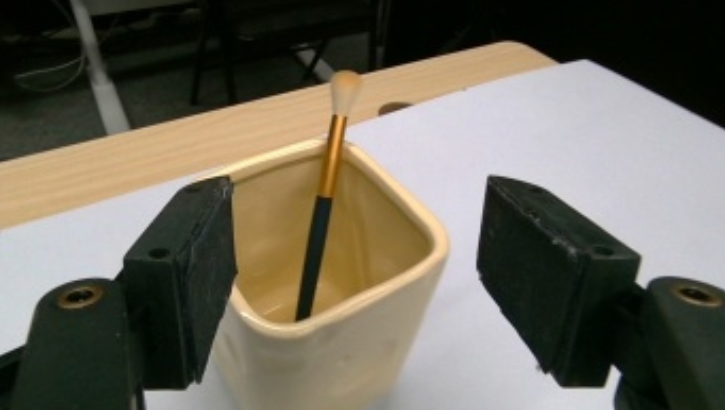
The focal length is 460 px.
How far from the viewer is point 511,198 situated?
0.321ft

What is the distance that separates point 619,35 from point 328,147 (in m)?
1.175

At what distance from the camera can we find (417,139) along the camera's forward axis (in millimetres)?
396

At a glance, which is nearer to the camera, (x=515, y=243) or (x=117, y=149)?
(x=515, y=243)

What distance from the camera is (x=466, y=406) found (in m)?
0.236

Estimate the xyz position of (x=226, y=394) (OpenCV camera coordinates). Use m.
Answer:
(-0.068, 0.094, 0.222)

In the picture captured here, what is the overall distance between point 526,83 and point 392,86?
136mm

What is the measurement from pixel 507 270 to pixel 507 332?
0.190 m

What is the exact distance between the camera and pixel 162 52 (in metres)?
1.677

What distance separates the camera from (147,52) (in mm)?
1665

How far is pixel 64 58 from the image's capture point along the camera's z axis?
5.209ft

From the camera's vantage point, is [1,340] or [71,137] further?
[71,137]

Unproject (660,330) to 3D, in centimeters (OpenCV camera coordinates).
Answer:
(4.1, 1.8, 6.7)

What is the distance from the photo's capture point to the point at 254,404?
6.80 inches

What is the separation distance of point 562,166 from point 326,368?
0.311m

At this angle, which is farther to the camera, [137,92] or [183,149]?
[137,92]

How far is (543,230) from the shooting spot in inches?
3.39
